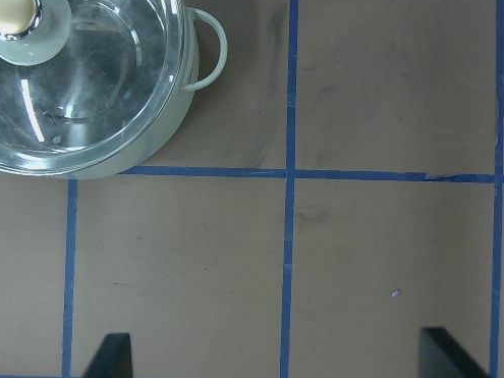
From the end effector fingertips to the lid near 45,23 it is twenty-nine centimetres.
